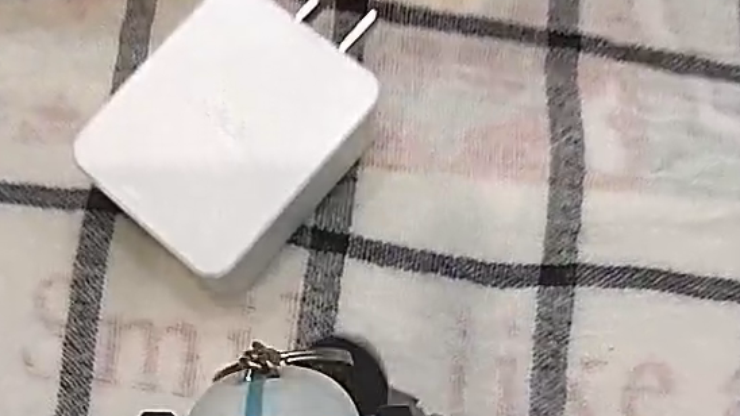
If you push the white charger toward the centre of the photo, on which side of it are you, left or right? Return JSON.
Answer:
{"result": "left"}
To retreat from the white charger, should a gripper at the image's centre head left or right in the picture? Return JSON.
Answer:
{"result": "right"}
